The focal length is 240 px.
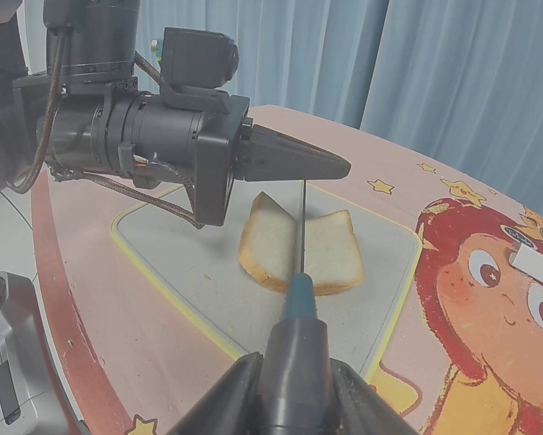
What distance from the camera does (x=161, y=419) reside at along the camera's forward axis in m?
0.094

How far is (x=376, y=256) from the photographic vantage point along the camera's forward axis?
0.630 feet

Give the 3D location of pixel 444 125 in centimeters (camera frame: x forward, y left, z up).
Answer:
(75.5, -66.3, 37.3)

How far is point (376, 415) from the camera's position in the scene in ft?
0.156

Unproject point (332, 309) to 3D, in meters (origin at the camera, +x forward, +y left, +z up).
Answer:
(0.151, -0.041, -0.062)

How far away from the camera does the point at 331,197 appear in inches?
10.41

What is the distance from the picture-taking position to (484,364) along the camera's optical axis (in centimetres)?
11.0

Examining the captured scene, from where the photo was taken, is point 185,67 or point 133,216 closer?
point 185,67

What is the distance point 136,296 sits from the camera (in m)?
0.155

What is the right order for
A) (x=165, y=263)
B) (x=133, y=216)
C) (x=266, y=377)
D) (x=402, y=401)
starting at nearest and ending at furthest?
1. (x=266, y=377)
2. (x=402, y=401)
3. (x=165, y=263)
4. (x=133, y=216)

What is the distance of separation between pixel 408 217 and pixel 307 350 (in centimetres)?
23.3

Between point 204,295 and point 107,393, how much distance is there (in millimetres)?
88

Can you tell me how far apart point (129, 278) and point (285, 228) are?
0.421 feet

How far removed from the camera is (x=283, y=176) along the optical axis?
155 mm

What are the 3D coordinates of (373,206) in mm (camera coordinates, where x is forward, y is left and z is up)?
(258, -117, 13)

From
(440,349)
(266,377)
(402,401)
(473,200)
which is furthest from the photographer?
(473,200)

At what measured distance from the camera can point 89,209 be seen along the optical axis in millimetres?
237

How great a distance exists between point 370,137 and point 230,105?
0.427 meters

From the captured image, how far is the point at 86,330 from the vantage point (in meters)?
0.129

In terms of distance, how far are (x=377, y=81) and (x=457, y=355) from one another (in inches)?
38.02

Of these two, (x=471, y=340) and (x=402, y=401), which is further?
(x=471, y=340)

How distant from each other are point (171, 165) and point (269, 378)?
4.66 inches

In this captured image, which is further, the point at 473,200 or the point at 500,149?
the point at 500,149
